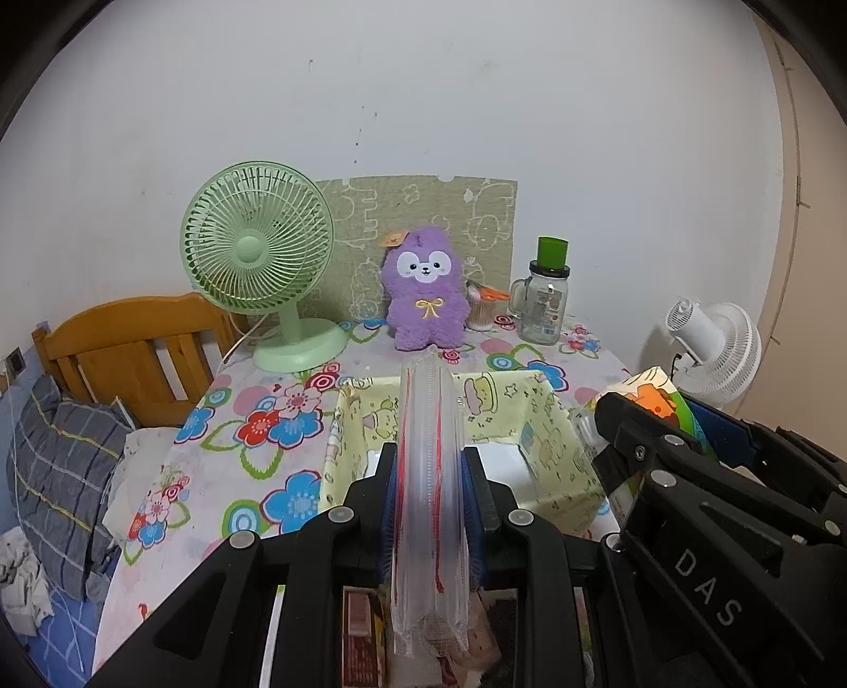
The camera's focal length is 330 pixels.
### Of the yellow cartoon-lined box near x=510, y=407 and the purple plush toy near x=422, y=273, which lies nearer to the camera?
the yellow cartoon-lined box

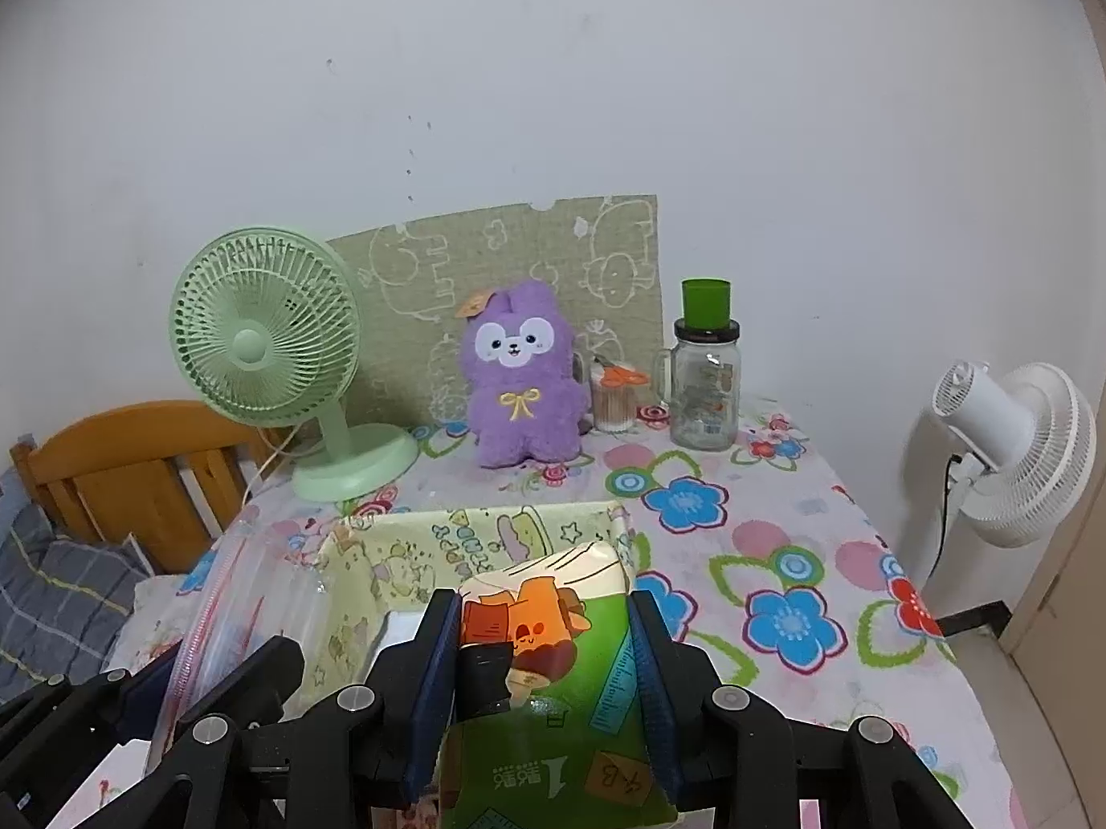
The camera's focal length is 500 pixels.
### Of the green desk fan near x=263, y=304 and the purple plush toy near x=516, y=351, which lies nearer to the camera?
the green desk fan

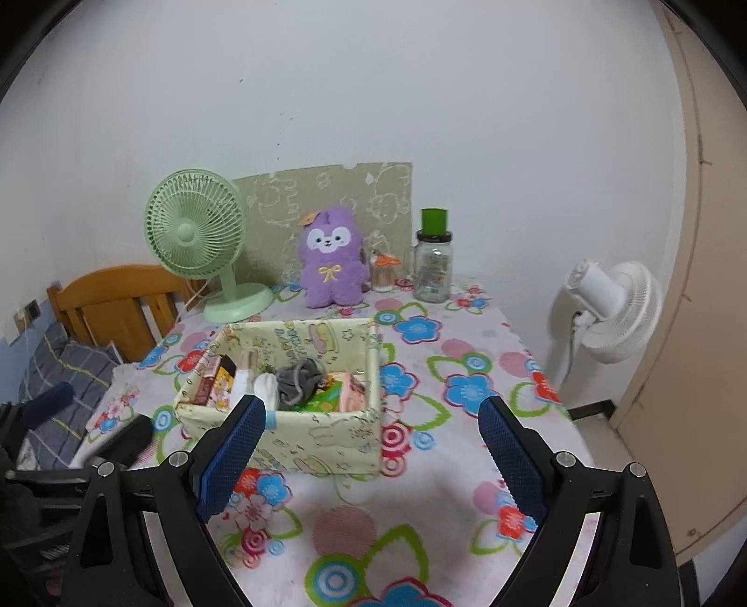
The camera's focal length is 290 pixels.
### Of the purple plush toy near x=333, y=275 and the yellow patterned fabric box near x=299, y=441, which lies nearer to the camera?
the yellow patterned fabric box

